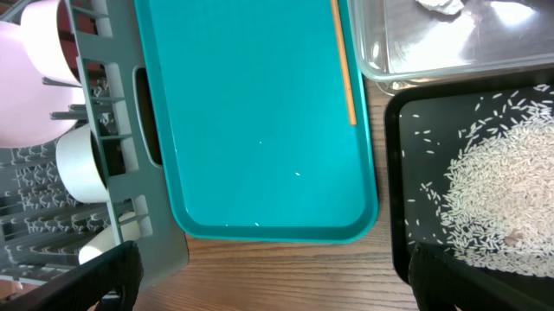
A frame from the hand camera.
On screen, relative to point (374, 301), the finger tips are higher.
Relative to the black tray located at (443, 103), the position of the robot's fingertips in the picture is lower.
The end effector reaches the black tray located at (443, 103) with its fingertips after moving 16 centimeters to the right, 1 centimeter up and 19 centimeters forward.
